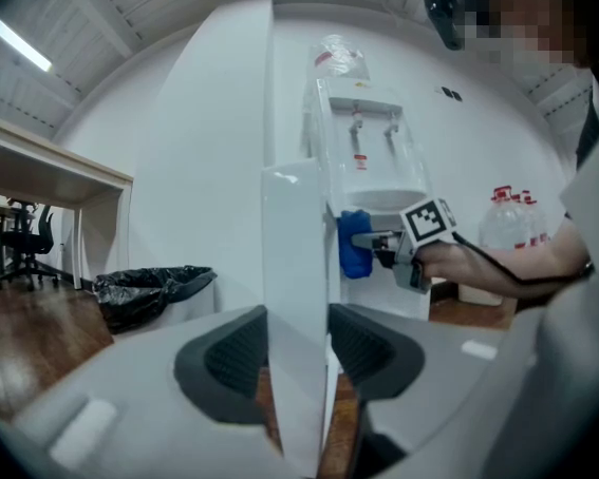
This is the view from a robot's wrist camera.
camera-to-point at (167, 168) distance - 39.2 cm.
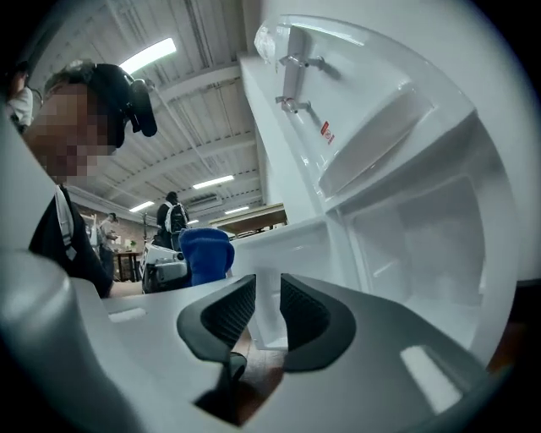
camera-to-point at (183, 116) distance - 181.3 cm.
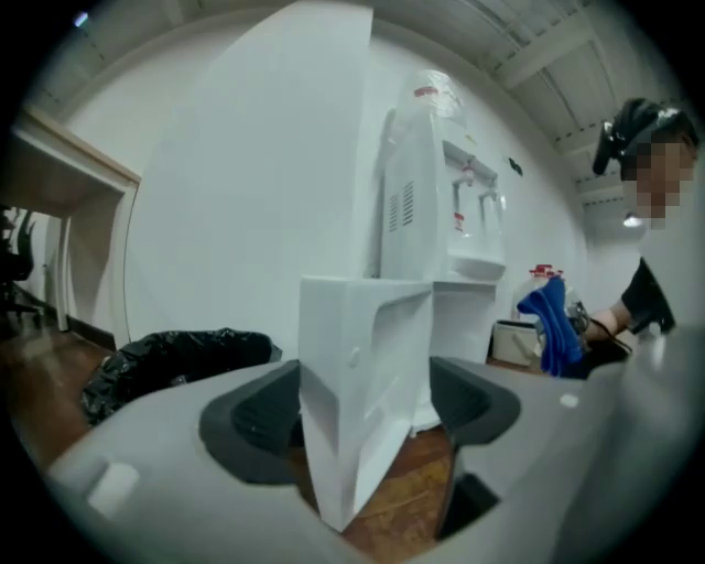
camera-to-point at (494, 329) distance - 74.8 cm.
